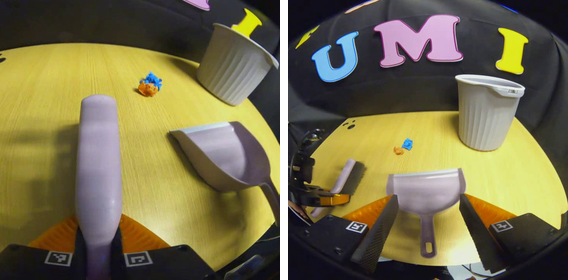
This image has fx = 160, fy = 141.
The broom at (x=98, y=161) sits 0.109 m from the camera.
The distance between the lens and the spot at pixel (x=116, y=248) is 0.078 m.
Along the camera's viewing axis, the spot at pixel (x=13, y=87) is 0.201 m out.
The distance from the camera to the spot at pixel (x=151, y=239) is 0.090 m.
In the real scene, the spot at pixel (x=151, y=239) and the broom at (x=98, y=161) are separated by 0.080 m, point to point.
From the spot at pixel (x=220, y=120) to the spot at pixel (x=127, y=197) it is 0.301 m.
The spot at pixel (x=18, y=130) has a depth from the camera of 0.160 m.
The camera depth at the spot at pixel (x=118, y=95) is 0.257 m.
